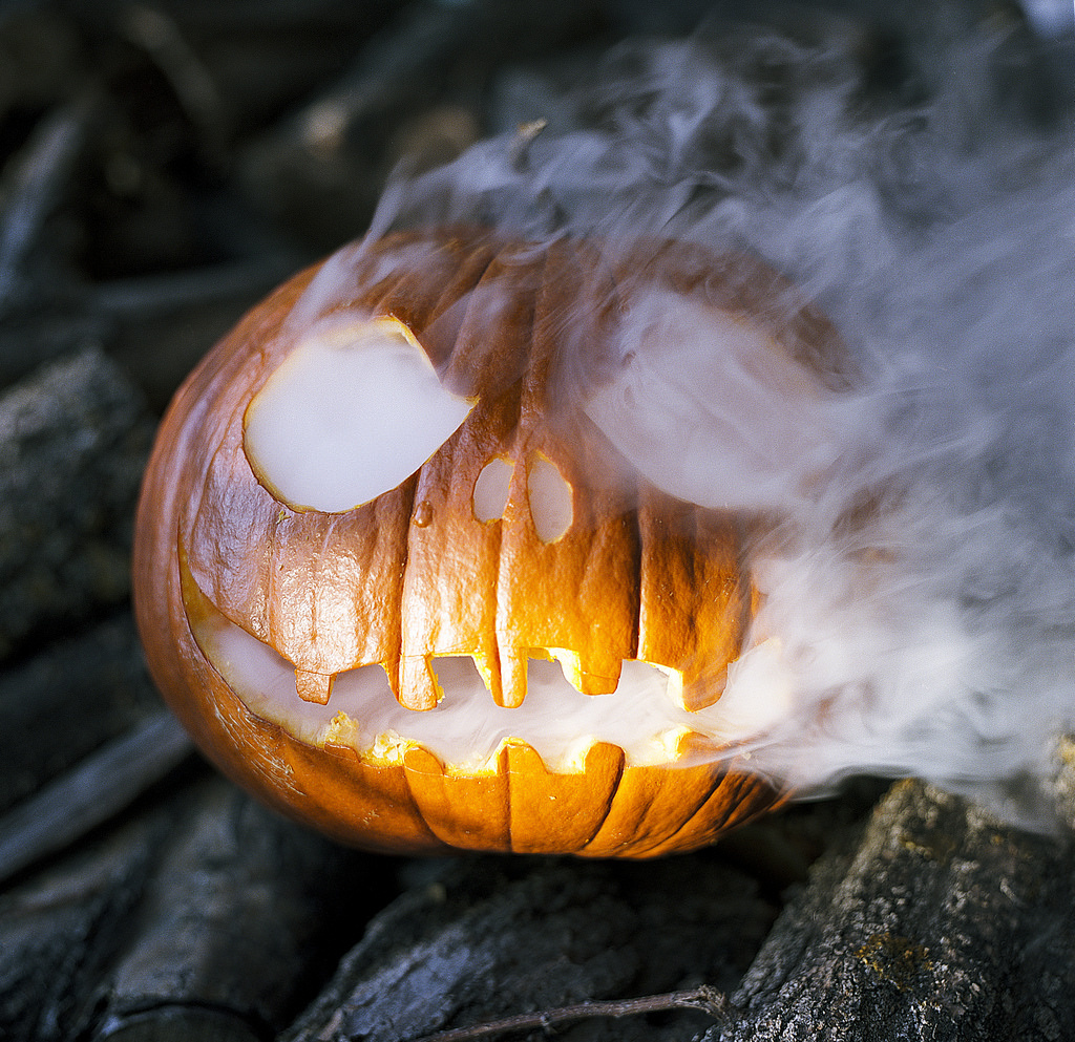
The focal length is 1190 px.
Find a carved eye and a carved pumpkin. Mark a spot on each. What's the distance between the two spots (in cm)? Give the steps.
Carved eye: pixel (349, 417), depth ~ 43.8 cm
Carved pumpkin: pixel (451, 554), depth ~ 41.5 cm
Offset across the image ~ 6.4 cm
Depth offset = 43.8 - 41.5 = 2.3 cm
Total distance = sqrt(offset across the image**2 + depth offset**2) = sqrt(6.4**2 + 2.3**2) = 6.8 cm
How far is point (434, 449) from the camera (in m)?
0.42
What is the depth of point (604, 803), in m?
0.44
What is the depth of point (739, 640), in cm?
43.0
